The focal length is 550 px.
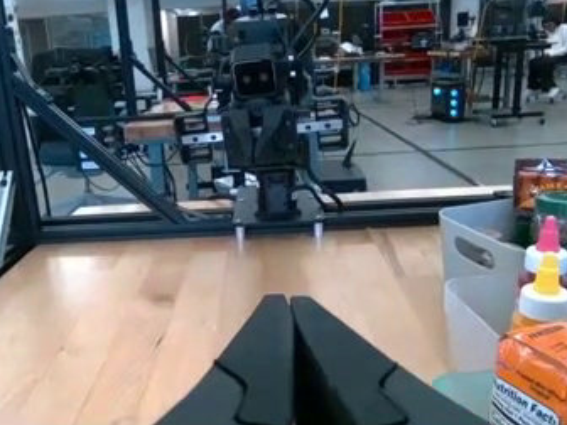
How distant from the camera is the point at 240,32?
0.612 metres

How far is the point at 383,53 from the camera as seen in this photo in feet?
17.282

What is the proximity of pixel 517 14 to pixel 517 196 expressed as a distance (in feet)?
18.024

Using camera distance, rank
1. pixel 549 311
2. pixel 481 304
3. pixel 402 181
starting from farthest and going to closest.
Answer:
pixel 402 181 → pixel 481 304 → pixel 549 311

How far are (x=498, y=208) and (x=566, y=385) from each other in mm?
392

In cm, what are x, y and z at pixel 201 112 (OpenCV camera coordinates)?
(-9.1, -11.0, 59.8)

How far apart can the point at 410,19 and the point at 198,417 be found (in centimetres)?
566.1

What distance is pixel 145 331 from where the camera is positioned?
20.08 inches

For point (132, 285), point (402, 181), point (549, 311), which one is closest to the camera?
point (549, 311)

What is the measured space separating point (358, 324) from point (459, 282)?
0.114 meters

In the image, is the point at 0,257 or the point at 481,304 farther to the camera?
the point at 0,257

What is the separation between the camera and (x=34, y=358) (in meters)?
0.468

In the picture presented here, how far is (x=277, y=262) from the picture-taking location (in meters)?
0.669

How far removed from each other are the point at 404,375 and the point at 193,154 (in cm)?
55.9

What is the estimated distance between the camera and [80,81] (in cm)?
217.1

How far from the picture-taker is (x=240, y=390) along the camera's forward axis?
0.219 ft

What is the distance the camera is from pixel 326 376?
2.92 inches

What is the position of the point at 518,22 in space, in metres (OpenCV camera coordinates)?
(2.205, -1.788, 5.382)

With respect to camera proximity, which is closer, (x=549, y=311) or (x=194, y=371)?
(x=549, y=311)

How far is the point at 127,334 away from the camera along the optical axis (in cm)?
50.4

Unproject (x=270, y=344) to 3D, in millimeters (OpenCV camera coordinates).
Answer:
(-2, 20, 81)

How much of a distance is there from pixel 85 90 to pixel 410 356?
2.027 m

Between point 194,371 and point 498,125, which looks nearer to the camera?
point 194,371
